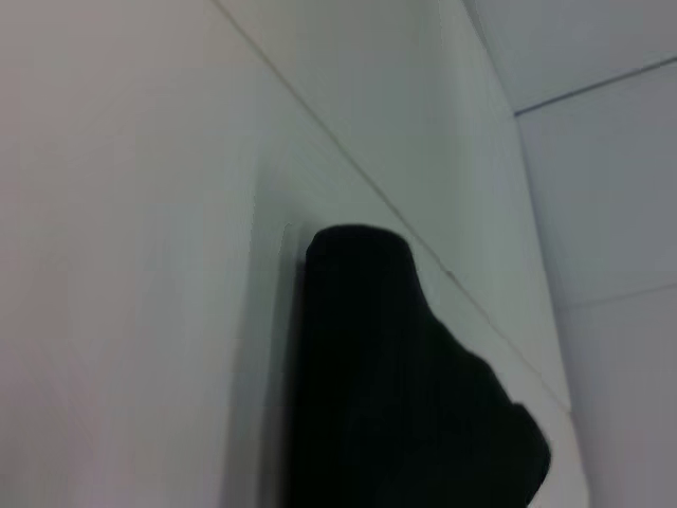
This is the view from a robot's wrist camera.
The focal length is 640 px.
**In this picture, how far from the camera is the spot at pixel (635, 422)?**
The spot at pixel (635, 422) is at a depth of 88.7 cm.

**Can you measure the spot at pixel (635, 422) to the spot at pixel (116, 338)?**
The spot at pixel (635, 422) and the spot at pixel (116, 338) sit about 85.8 cm from each other.

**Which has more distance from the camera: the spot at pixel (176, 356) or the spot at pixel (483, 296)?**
In terms of distance to the camera, between the spot at pixel (483, 296) and the spot at pixel (176, 356) the larger belongs to the spot at pixel (483, 296).

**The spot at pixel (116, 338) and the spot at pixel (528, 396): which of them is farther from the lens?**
Of the spot at pixel (116, 338) and the spot at pixel (528, 396), the one with the larger depth is the spot at pixel (528, 396).

